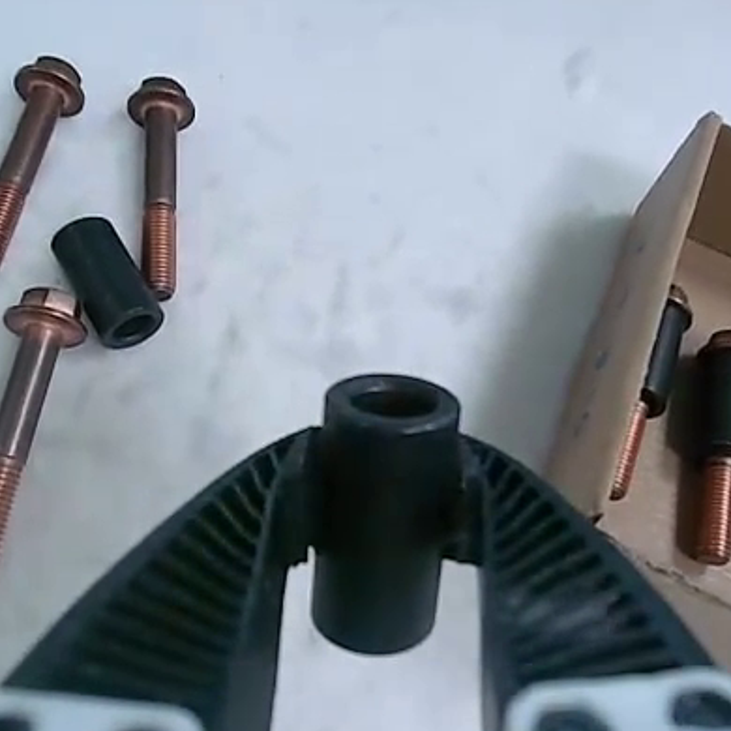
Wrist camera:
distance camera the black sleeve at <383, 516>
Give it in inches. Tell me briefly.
Along the camera's viewing axis, the black sleeve at <383, 516> is 4.7in out.
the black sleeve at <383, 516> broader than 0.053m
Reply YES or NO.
NO
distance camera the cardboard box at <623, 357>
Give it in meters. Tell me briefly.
From the lens, the cardboard box at <623, 357> is about 0.229m away.
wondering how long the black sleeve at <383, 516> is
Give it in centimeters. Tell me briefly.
The maximum extent of the black sleeve at <383, 516> is roughly 4.2cm.
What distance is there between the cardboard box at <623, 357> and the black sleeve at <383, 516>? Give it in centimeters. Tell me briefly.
The cardboard box at <623, 357> and the black sleeve at <383, 516> sit about 12.5cm from each other.
